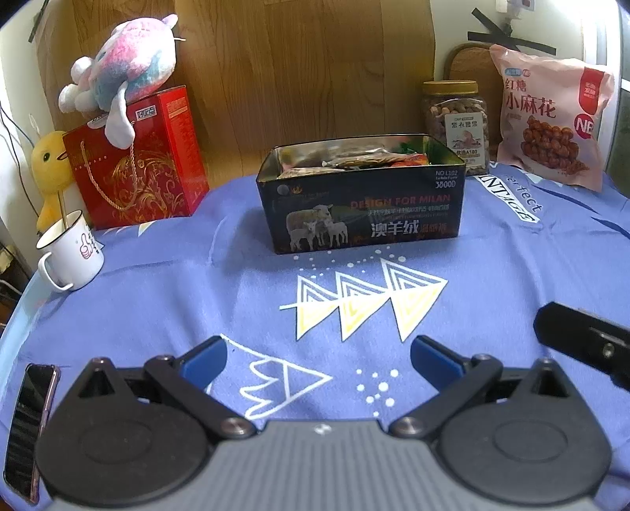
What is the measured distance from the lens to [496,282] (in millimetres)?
232

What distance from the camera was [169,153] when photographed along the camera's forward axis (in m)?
0.338

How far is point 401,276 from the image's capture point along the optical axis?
0.839ft

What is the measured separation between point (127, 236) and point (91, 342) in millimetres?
193

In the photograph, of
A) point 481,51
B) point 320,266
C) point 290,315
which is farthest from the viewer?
point 481,51

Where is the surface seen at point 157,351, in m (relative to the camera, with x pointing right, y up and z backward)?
(-0.144, -0.071, -0.219)

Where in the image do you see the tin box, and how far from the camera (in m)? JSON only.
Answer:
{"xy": [365, 204], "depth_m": 0.264}

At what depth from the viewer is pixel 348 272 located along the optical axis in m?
0.267

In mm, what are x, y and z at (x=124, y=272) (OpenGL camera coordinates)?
(-248, -4, -306)

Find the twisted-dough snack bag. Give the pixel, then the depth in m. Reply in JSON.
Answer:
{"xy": [551, 117], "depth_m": 0.307}

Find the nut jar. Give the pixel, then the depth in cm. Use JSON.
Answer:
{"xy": [456, 122], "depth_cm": 35.5}

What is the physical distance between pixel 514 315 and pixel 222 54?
0.511 metres

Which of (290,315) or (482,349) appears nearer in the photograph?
(482,349)

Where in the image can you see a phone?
[29, 428]

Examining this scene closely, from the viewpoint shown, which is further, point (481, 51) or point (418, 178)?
point (481, 51)

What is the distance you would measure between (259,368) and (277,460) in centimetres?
16.5

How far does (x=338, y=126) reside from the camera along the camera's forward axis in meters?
0.453

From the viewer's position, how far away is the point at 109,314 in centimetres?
25.8

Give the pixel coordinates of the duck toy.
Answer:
(49, 168)

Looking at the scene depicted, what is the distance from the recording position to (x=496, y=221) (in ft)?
0.959

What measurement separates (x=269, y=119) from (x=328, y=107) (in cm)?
9.9

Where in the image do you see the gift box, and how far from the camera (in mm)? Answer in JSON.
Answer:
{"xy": [138, 161], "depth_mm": 335}

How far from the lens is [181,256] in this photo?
0.312 m
